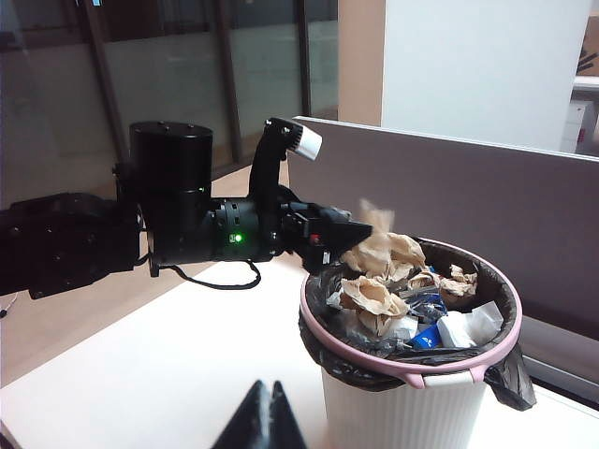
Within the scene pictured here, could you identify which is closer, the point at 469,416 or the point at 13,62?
the point at 469,416

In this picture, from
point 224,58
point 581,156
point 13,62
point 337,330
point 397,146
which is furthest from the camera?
point 224,58

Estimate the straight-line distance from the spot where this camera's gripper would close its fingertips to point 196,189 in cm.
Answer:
25.1

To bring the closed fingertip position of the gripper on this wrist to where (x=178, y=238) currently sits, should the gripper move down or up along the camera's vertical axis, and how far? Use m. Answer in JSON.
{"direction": "up", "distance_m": 0.025}

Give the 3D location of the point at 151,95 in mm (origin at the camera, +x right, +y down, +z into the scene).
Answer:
(-1100, -912, 3060)

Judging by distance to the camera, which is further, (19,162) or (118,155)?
(118,155)

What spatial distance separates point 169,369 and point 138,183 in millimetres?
545

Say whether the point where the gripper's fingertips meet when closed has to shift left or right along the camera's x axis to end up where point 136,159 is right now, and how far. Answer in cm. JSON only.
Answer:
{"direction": "left", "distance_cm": 11.2}

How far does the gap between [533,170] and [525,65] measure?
1.720 meters

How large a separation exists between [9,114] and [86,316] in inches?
50.00

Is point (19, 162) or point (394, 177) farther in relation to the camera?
point (19, 162)

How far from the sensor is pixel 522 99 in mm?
2162

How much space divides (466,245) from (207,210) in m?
0.603

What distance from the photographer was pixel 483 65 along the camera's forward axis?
6.705 feet

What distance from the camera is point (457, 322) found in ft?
1.497

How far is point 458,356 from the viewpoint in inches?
16.04

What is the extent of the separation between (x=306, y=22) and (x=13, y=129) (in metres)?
2.727

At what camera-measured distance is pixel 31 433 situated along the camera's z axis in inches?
25.53

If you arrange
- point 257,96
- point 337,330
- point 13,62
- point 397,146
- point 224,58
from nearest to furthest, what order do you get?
point 337,330 → point 397,146 → point 13,62 → point 224,58 → point 257,96

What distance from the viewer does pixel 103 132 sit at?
2.856 metres

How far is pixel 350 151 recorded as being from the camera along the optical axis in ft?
2.914

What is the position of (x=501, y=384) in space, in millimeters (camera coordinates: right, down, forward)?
(190, 156, 414)

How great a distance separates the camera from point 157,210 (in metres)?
0.318

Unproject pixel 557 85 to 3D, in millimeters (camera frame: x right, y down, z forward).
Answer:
(1280, -698, 2167)

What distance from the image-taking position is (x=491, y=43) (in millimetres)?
2006

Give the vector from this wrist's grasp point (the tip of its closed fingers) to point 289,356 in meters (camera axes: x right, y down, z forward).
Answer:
(-0.019, 0.205, 0.675)

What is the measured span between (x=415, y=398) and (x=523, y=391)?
0.348 feet
